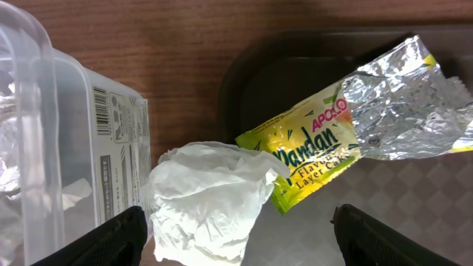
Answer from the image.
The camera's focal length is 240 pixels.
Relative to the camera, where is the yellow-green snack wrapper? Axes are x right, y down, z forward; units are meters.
(0.041, 0.002, 0.143)
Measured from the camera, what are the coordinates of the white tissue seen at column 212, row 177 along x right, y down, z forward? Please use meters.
(-0.012, 0.022, 0.117)
